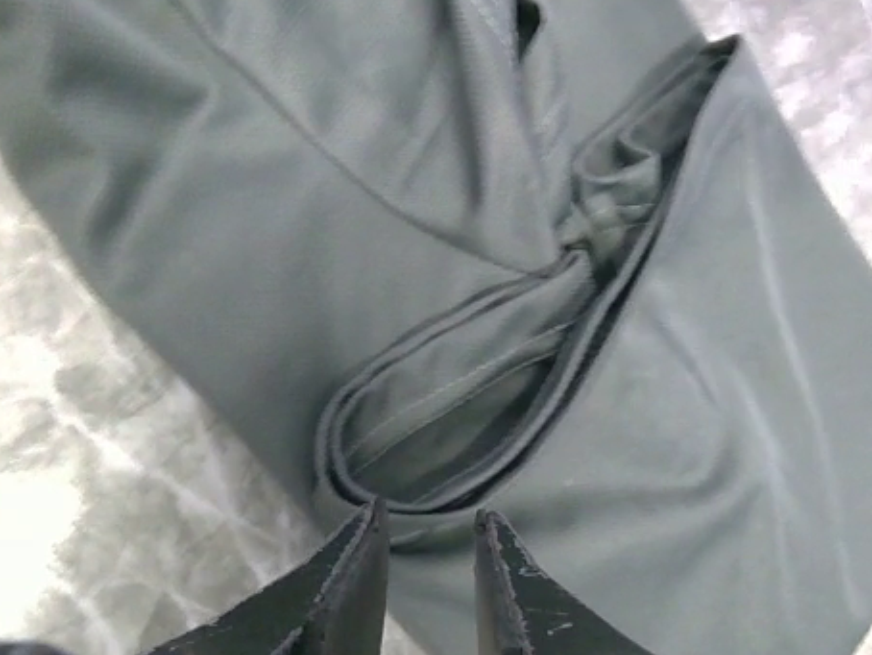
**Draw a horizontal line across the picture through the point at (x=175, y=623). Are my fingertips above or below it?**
above

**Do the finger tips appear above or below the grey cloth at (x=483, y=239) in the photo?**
below

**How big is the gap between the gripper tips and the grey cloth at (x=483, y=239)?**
3.5 inches

